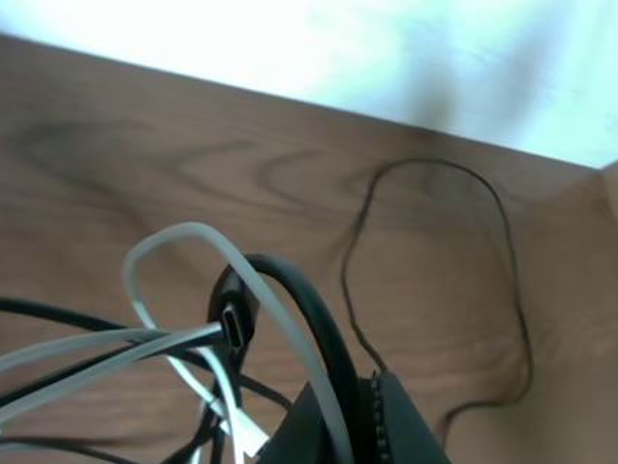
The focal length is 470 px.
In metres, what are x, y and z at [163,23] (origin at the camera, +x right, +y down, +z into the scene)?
(-0.125, -0.180, 0.416)

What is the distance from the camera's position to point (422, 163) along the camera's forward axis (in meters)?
0.64

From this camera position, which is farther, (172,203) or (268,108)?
(268,108)

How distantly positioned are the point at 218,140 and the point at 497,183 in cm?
45.9

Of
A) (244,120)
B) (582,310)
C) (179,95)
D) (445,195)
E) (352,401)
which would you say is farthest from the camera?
(582,310)

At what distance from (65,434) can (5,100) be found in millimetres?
257

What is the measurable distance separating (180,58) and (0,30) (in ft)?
0.46

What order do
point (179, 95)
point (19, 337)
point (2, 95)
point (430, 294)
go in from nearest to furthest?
point (19, 337), point (2, 95), point (179, 95), point (430, 294)

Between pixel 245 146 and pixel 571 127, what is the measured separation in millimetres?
560

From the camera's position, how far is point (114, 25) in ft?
1.34

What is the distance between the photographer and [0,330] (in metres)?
0.33

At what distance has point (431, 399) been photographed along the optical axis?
49.6 centimetres

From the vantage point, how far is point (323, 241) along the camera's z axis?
499 mm

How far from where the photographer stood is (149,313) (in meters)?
0.38

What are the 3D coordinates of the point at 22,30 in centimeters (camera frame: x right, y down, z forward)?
(-23.3, -16.4, 40.3)

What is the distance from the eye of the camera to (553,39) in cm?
51.0

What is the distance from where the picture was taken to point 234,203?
0.46 metres

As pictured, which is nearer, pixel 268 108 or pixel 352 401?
pixel 352 401

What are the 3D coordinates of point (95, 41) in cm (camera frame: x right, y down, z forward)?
(-18.4, -16.6, 42.5)

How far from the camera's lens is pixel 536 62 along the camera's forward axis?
0.55 m

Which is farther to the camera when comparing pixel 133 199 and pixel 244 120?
pixel 244 120

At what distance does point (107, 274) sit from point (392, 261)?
30.1cm

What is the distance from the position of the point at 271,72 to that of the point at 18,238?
0.28 meters
